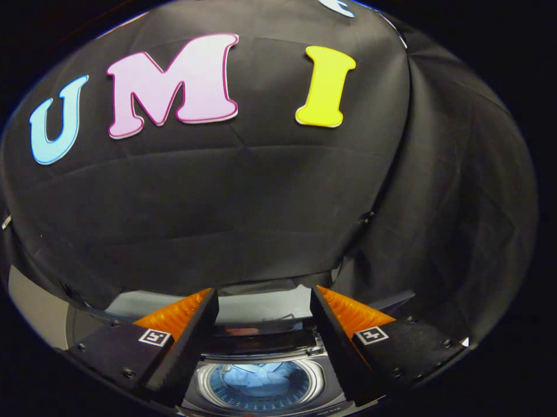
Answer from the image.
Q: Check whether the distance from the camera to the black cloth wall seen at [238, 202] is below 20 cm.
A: no
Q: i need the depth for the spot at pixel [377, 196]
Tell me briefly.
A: It's 72.3 cm away.
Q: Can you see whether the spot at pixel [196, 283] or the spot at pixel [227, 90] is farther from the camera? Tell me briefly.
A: The more distant is the spot at pixel [196, 283].
